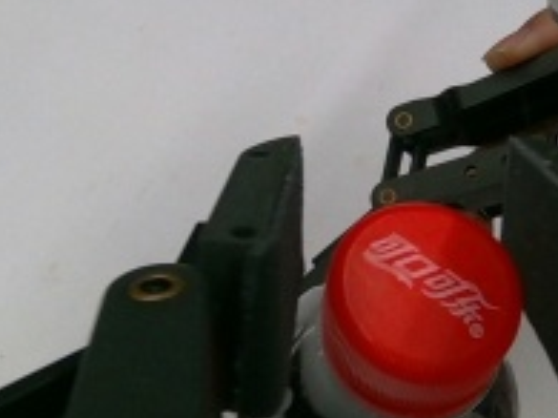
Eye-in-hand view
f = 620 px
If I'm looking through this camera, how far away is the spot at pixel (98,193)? About 33.1 cm.
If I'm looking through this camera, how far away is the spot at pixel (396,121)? About 17.7 cm.
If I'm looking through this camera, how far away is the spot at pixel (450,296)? About 9.1 cm.
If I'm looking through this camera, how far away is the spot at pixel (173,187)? About 33.6 cm.
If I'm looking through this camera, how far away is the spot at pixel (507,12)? About 42.2 cm.
